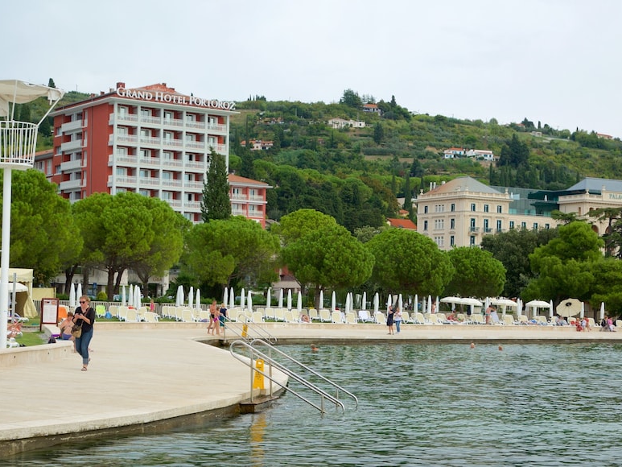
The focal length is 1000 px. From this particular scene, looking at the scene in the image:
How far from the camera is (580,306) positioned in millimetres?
73229

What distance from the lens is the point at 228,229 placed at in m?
70.3

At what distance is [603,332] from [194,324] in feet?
101

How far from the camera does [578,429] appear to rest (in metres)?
17.7

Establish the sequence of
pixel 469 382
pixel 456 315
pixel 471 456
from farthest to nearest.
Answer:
pixel 456 315 → pixel 469 382 → pixel 471 456

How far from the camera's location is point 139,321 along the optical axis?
135ft

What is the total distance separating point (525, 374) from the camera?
2987 centimetres

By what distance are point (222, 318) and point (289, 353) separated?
224 inches

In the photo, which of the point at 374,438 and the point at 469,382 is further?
the point at 469,382

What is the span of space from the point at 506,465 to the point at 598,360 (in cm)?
2587

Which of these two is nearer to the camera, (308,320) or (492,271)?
(308,320)

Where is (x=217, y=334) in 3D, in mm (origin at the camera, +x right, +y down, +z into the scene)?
(-3622, 3920, 38961)

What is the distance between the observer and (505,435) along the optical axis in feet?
54.3

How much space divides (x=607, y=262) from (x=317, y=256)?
24.4 metres

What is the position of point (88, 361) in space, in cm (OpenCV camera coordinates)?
(-463, 268, 2099)

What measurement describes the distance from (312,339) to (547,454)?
2721 cm

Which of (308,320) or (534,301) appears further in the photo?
(534,301)

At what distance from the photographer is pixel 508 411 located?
19.9 metres

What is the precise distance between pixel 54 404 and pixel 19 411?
2.99 ft

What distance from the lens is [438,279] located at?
71.9m

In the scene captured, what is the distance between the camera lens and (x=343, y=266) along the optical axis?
64.9 metres

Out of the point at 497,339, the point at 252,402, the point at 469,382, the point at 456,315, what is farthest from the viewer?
the point at 456,315

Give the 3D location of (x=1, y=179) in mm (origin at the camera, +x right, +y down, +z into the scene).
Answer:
(-17004, -2937, 55276)
